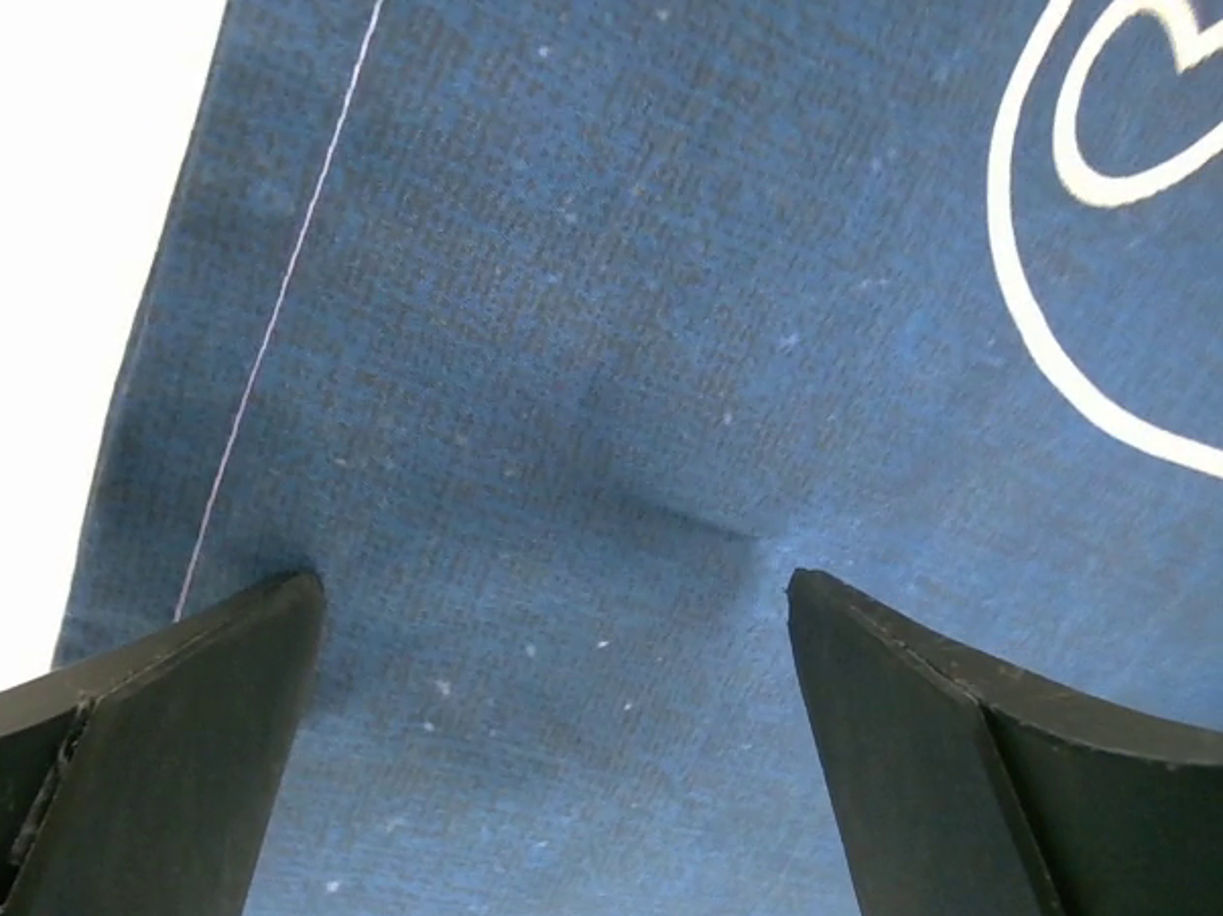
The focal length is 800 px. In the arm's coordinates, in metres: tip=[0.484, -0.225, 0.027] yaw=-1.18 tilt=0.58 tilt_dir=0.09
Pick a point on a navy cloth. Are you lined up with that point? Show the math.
Navy cloth: at (647, 334)
Where the gripper would land: (545, 581)
Gap right in the image ~ 0.018 m
Gap up in the image ~ 0.047 m
Image right, in the arm's axes = (cos(yaw), sin(yaw)) = (cos(-1.18), sin(-1.18)) = (0.381, -0.925)
Image up, in the arm's axes = (-sin(yaw), cos(yaw)) = (0.925, 0.381)
Move = gap right * image right + gap up * image up = 0.018 * (0.381, -0.925) + 0.047 * (0.925, 0.381) = (0.050, 0.001) m
Target = tip + move = (0.484, -0.225) + (0.050, 0.001) = (0.534, -0.224) m
Distance to move = sqrt(0.050**2 + 0.001**2) = 0.050 m
Lined up (within 0.02 m)? 0.050 >= 0.02, so no
